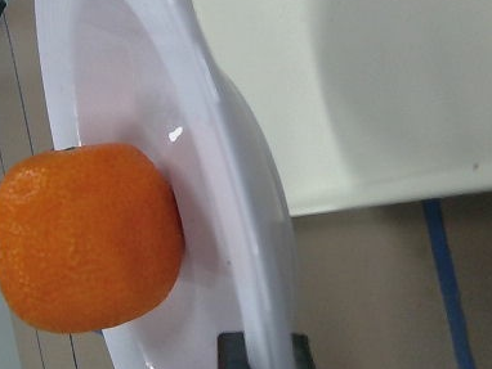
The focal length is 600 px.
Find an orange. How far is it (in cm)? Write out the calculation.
Location: (86, 252)
Opposite edges: (71, 149), (101, 328)
Apparent size = √((101 − 71)² + (328 − 149)²) = 181 px
True size ≈ 6.2 cm
Depth = focal length × true size / apparent size = 600 × 6.2 / 181 = 20.6 cm
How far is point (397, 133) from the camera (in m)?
0.285
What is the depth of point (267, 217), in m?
0.122
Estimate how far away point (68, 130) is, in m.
0.259
